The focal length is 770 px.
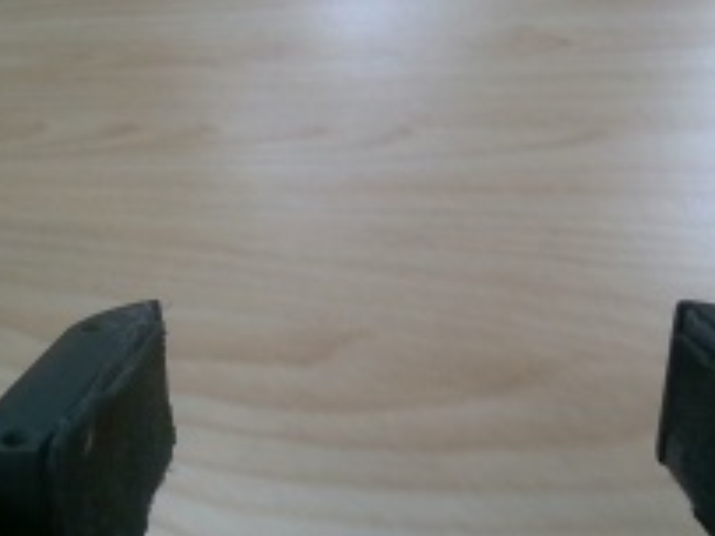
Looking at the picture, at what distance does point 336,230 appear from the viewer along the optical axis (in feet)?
0.780

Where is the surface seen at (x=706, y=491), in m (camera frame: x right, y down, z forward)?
(0.041, 0.026, 0.088)

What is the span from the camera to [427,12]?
34.0 cm

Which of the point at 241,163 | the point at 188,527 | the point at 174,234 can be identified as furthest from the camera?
the point at 241,163

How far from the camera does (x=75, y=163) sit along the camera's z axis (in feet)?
0.999

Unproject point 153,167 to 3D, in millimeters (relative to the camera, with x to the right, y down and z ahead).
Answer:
(-76, -37, 289)

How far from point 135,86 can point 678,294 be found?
0.831 feet

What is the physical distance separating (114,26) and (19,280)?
0.665ft

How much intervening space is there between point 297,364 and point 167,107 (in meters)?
0.169

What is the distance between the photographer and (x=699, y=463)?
0.089m

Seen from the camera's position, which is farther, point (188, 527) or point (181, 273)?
point (181, 273)

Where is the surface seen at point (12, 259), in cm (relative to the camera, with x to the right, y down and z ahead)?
(-11.8, -0.3, 26.2)

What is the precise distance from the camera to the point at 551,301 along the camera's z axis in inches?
7.75

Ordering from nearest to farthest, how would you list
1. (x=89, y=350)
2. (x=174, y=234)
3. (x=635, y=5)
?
(x=89, y=350), (x=174, y=234), (x=635, y=5)

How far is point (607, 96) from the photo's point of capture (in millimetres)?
263

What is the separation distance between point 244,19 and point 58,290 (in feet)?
0.624

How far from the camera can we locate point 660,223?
210 mm

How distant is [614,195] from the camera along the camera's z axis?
0.732ft

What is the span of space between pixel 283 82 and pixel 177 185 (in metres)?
0.071

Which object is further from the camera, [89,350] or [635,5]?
[635,5]

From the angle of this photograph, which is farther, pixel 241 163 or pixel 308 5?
pixel 308 5

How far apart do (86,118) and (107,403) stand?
0.928 feet

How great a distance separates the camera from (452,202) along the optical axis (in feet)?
0.774
